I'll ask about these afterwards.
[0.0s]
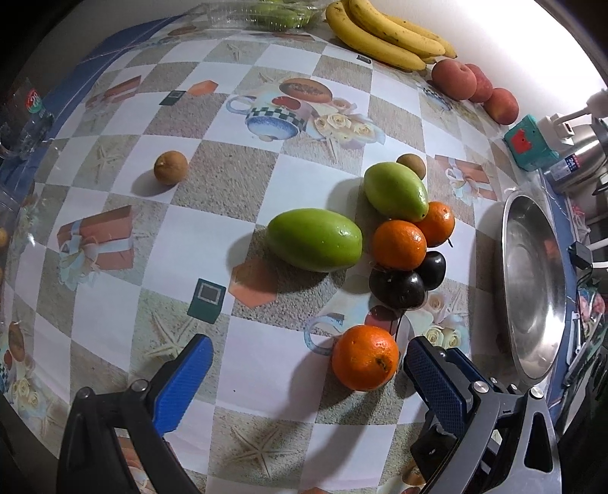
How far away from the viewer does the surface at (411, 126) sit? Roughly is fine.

It's about 0.20 meters away.

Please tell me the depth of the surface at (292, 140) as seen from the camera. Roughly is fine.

The surface at (292, 140) sits about 0.17 meters away.

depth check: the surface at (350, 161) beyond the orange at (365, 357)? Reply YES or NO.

YES

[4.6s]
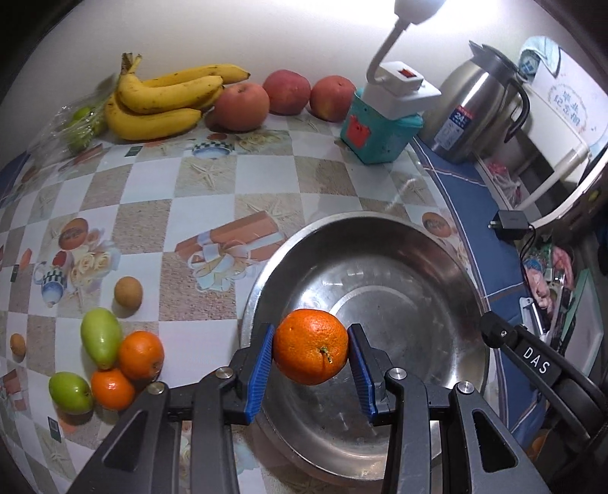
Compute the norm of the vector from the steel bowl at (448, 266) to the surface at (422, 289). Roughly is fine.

Around 0.04 meters, point to point.

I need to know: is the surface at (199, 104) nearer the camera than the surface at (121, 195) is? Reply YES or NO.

NO

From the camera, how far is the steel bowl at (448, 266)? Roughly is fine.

Looks like 0.21 meters.

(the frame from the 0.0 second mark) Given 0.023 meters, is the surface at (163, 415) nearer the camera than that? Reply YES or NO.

NO

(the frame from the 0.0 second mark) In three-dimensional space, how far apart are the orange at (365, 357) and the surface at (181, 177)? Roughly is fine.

I'd say 0.17 meters.

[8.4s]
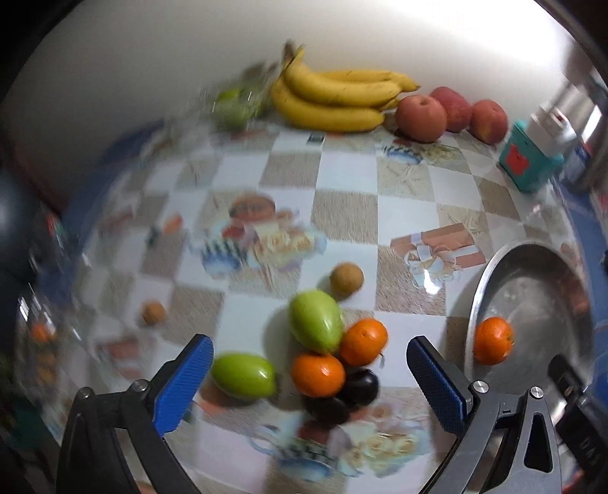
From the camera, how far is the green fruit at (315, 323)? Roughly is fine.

0.15 meters or so.

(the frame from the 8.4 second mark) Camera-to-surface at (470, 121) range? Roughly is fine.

I'd say 0.25 meters.

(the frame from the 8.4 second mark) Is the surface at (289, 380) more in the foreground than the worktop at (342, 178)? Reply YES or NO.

YES

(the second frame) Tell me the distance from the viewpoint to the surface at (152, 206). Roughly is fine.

It's 0.19 meters away.

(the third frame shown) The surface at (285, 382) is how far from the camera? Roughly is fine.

It's roughly 0.17 meters from the lens.

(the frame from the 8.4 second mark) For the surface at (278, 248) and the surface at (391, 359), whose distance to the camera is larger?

The surface at (278, 248) is the more distant one.

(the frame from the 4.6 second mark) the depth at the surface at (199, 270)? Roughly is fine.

I'd estimate 0.18 meters.

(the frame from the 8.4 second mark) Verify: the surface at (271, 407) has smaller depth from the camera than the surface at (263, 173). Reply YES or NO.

YES

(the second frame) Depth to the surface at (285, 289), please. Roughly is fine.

Maybe 0.18 meters.

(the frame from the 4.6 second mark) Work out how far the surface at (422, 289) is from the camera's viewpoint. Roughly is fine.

I'd estimate 0.22 meters.

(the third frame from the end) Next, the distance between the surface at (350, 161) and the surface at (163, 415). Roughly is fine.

roughly 0.20 meters

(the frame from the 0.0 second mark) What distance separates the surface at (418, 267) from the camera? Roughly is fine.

0.15 meters from the camera.

